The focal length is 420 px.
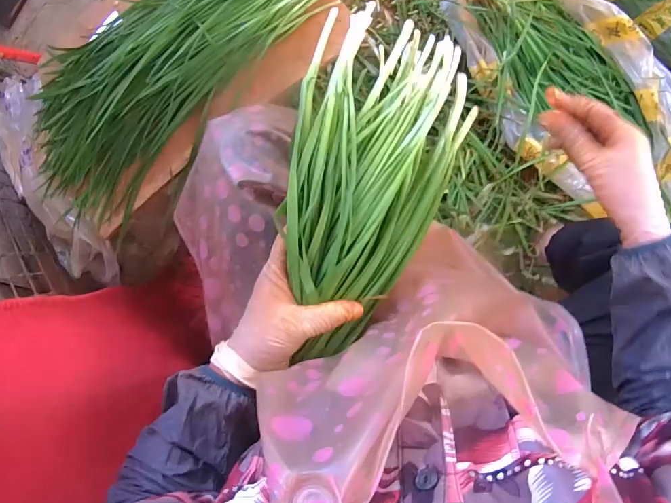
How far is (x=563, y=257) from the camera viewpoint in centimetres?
53.2

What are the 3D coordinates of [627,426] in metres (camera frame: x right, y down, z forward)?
(0.190, 0.122, 0.211)

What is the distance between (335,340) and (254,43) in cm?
36.2

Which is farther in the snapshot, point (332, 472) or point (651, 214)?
point (651, 214)

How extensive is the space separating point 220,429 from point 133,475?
0.095m

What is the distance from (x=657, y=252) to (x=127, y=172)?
598 mm

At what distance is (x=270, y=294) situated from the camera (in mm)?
320

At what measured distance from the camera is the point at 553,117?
294 mm

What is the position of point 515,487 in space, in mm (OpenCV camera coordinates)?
(88, 125, 176)

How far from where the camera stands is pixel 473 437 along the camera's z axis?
0.204 metres

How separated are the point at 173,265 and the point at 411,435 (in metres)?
0.686

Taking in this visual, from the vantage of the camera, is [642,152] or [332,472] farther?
[642,152]

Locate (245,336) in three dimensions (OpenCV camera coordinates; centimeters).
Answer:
(-7.1, 6.6, 31.9)

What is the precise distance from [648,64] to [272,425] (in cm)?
75.5

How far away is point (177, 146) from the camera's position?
0.498 meters

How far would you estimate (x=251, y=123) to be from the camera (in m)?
0.388

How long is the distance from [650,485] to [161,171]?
1.912 feet

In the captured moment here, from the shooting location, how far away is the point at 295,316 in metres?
0.317

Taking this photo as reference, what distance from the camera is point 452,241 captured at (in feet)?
1.419

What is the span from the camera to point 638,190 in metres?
0.244
